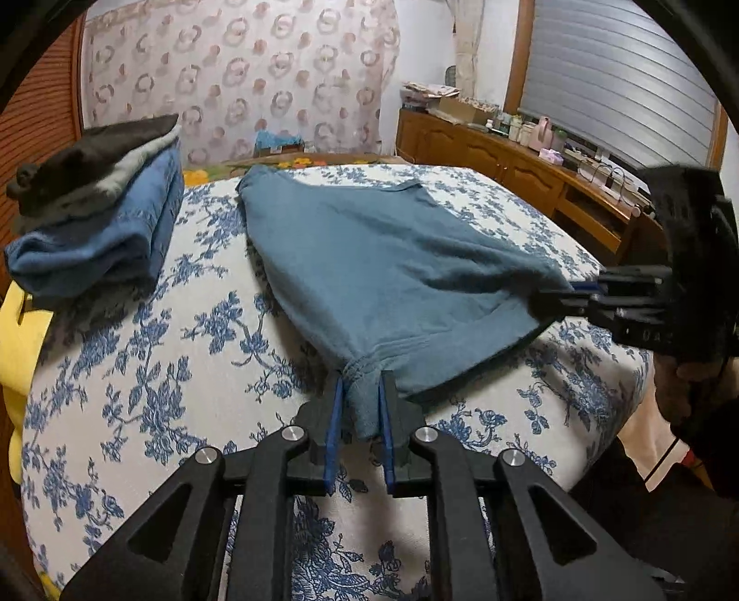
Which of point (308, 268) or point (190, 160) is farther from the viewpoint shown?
point (190, 160)

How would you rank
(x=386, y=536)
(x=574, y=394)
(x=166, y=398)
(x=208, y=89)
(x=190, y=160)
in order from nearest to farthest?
(x=386, y=536), (x=166, y=398), (x=574, y=394), (x=208, y=89), (x=190, y=160)

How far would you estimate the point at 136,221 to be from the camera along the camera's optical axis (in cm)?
15.1

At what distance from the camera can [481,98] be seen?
1.513 metres

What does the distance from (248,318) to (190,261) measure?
9.5 centimetres

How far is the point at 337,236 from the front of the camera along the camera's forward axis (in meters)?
0.223

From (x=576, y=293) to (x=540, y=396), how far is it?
71mm

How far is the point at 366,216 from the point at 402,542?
0.241m

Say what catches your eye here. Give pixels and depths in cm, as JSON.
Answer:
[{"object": "blue pants", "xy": [384, 258], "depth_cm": 20.9}, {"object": "bed", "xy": [138, 383], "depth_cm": 13.2}]

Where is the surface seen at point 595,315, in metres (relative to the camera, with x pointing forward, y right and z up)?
(0.125, 0.136, -0.002)

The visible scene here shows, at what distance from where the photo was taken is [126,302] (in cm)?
17.5

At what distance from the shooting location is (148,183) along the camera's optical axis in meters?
0.176

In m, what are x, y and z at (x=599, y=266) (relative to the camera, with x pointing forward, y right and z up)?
(0.308, 0.348, 0.066)

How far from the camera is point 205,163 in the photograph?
60.79 inches

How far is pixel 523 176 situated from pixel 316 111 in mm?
1403

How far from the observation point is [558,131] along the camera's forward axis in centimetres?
108.5

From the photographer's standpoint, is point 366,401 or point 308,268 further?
point 308,268

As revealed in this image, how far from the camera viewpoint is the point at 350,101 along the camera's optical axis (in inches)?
63.90
